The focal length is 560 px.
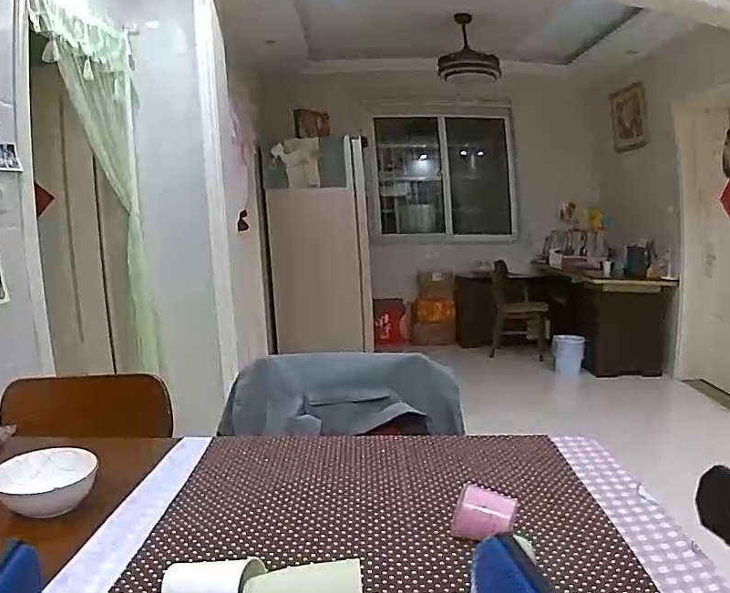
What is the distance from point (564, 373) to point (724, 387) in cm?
128.0

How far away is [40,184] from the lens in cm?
224.7

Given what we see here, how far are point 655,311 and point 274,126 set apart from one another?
3.26m

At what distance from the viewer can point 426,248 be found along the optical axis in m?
5.30

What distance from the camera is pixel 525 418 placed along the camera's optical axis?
121.12 inches

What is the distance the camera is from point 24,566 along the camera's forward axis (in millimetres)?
85

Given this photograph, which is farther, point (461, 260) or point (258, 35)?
point (461, 260)

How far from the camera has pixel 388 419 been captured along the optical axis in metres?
1.16

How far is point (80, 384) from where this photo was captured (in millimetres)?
1118

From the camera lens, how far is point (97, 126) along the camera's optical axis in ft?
6.52

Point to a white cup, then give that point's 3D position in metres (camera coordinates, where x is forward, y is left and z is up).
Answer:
[210,587], at (0.438, 0.132, -0.259)

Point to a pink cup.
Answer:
[482,511]

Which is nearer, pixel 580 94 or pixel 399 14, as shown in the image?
pixel 399 14

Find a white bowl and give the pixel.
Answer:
[43,482]

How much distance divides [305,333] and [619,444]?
7.847 feet

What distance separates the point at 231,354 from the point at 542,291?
126.16 inches

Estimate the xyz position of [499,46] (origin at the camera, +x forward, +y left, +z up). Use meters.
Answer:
(4.430, -1.230, 2.170)

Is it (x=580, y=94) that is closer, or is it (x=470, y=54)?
(x=470, y=54)

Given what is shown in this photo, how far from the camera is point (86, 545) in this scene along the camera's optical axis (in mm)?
572

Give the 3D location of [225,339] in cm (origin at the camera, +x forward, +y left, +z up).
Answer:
(259.7, 65.8, -19.9)
